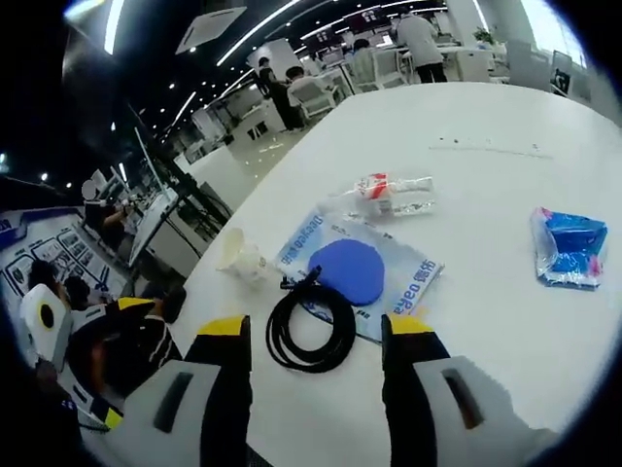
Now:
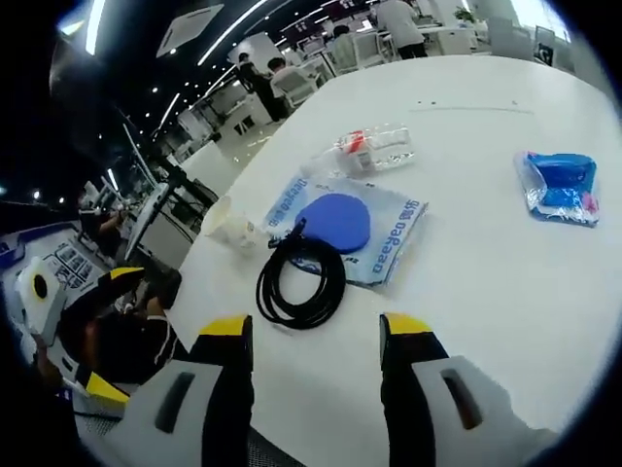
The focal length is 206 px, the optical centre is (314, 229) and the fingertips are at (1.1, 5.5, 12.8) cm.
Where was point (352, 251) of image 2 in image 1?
[364, 305]
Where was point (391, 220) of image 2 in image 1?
[405, 278]
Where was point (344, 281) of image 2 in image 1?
[355, 333]
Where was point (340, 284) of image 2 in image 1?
[350, 335]
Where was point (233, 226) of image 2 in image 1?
[246, 262]
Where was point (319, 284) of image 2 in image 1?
[330, 334]
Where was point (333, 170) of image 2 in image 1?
[351, 212]
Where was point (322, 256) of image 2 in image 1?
[333, 304]
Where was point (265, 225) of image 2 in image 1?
[278, 261]
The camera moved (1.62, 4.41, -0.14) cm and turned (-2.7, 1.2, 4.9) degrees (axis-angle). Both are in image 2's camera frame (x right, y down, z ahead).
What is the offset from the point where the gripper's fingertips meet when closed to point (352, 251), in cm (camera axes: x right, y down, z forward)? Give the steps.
Match in image 1: (364, 305)
Lens distortion: too large to triangulate
Depth ≈ 21.3 cm
Right of the camera = (x - centre x) × depth / focal length = (352 - 314) × 21.3 / 206 = 3.9 cm
Down from the camera = (y - centre y) × depth / focal length = (251 - 229) × 21.3 / 206 = 2.3 cm
Offset = (right, down, depth) - fingertips = (3.9, 2.3, 21.3) - (1.1, 5.5, 12.8) = (2.8, -3.2, 8.5) cm
Between the fingers? no
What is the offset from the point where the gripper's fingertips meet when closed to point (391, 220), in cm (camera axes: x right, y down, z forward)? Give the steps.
Match in image 1: (405, 278)
Lens distortion: too large to triangulate
Depth ≈ 20.3 cm
Right of the camera ≈ 8.0 cm
Down from the camera ≈ -0.9 cm
Offset = (right, down, depth) - fingertips = (8.0, -0.9, 20.3) - (1.1, 5.5, 12.8) = (6.9, -6.4, 7.5) cm
Between the fingers? no
